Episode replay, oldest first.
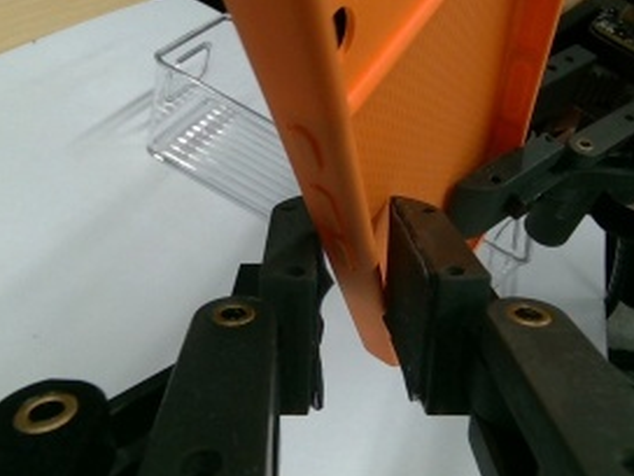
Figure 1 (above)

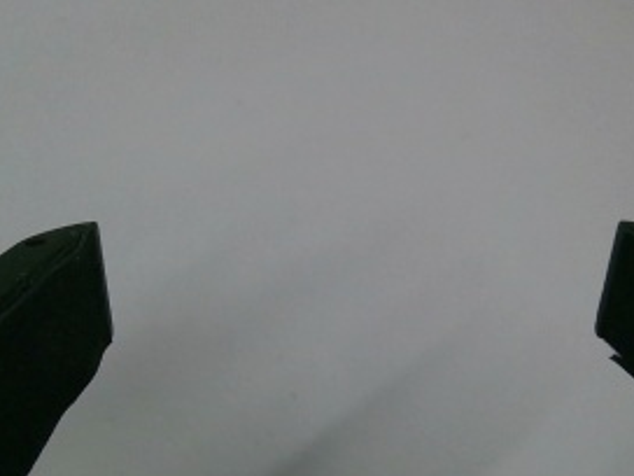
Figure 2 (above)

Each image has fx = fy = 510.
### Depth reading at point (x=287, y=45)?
27.5 centimeters.

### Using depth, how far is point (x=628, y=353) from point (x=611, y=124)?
23.9 centimeters.

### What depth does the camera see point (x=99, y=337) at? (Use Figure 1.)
25.7 centimeters.

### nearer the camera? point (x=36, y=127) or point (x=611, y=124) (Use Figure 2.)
Point (x=36, y=127).

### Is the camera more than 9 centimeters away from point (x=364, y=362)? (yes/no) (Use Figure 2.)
Yes.

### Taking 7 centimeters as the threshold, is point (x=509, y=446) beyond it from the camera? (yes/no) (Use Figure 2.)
Yes.

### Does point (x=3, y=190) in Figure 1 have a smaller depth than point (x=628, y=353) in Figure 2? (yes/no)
No.

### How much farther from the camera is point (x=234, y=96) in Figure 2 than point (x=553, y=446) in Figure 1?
19.3 centimeters.

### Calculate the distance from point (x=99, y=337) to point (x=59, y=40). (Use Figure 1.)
26.7 centimeters.

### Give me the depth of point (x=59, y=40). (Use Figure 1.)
40.0 centimeters.

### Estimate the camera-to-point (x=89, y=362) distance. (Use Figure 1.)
24.7 centimeters.

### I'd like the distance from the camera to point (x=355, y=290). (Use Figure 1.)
10.3 centimeters.

